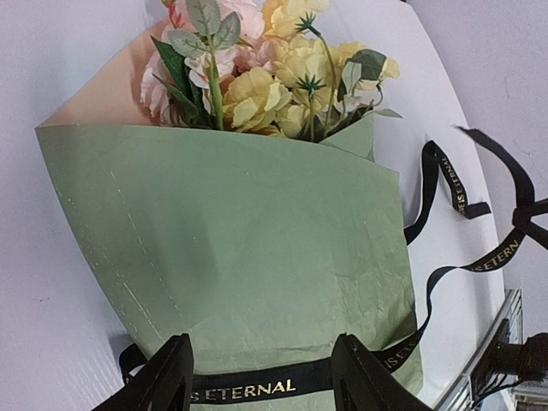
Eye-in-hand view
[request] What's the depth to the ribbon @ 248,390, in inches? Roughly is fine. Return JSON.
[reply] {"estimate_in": 6}
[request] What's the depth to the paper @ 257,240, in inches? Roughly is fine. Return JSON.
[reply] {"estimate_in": 7}
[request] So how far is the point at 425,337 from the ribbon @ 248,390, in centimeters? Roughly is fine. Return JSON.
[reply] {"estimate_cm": 28}
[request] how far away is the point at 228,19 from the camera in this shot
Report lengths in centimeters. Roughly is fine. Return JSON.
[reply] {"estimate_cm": 17}
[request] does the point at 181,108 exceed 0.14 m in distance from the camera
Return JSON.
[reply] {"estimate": true}
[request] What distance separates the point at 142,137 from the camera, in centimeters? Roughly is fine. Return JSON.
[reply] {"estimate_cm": 15}
